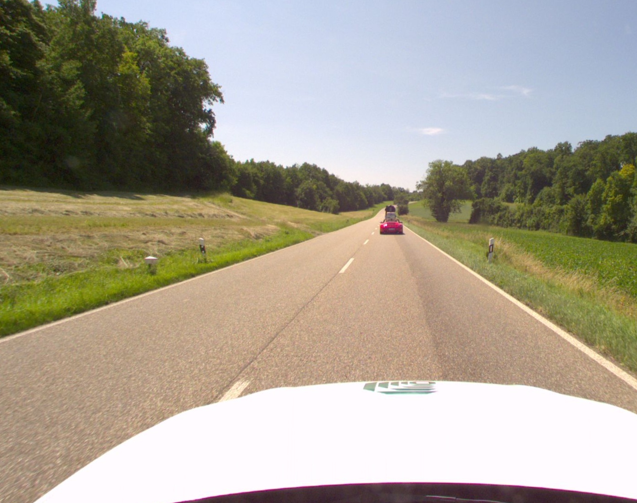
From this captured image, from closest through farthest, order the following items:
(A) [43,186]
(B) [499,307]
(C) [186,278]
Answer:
(B) [499,307] → (C) [186,278] → (A) [43,186]

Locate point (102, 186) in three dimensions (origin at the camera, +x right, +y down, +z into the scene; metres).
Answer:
(-20.32, -6.39, 47.10)

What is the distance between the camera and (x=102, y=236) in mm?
16317

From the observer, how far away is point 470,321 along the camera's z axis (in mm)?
6182

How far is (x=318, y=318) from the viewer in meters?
6.85

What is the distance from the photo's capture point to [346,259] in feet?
51.3

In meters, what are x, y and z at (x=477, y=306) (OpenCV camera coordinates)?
(2.67, 0.90, 7.14)

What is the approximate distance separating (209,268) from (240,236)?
1151cm

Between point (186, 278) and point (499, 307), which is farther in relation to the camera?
point (186, 278)

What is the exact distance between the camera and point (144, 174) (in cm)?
6080

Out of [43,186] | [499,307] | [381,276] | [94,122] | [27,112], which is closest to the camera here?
[499,307]

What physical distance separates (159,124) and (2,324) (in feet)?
215

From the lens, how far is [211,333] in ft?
20.9

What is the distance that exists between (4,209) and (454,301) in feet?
63.7

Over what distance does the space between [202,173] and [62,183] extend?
113 ft

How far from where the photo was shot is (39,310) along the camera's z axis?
7900 mm

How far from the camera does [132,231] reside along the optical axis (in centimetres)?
1876

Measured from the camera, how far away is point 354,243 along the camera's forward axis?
24.5 m

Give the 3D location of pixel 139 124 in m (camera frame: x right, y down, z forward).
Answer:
(-20.61, -15.17, 56.32)

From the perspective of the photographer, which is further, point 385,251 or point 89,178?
point 89,178

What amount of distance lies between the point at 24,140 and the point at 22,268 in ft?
103

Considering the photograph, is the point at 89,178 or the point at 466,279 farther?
the point at 89,178

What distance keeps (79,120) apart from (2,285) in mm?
33955
